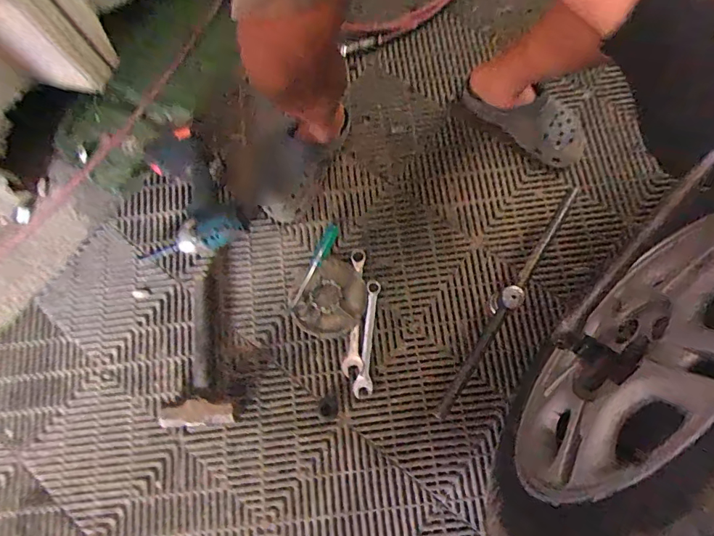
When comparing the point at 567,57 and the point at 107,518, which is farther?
the point at 107,518

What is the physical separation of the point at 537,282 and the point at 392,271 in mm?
261

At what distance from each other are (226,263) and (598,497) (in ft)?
2.165

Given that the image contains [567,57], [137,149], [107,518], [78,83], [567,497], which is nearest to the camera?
[567,497]

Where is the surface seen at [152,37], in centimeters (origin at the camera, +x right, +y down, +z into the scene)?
(-40.9, -45.9, 86.9)

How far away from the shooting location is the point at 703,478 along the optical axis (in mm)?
289

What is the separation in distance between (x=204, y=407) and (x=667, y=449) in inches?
24.05

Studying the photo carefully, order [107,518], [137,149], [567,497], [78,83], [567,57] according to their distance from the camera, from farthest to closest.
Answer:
[137,149] → [78,83] → [107,518] → [567,57] → [567,497]

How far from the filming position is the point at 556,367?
2.108ft

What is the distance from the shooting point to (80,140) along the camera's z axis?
87.8cm

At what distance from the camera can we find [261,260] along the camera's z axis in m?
0.820

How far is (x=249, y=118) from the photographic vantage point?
0.895 m

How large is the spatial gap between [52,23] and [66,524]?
816 millimetres

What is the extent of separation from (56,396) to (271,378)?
366 millimetres

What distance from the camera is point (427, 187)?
85.4cm

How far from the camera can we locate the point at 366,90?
35.05 inches

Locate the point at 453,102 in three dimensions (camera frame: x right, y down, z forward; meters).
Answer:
(0.201, -0.344, 0.904)

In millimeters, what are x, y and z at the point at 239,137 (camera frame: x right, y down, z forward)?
(-237, -262, 877)

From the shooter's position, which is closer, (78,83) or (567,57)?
(567,57)

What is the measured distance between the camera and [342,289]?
781mm

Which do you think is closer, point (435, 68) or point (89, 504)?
point (89, 504)

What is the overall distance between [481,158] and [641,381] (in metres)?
0.544

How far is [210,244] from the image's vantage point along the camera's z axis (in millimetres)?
812
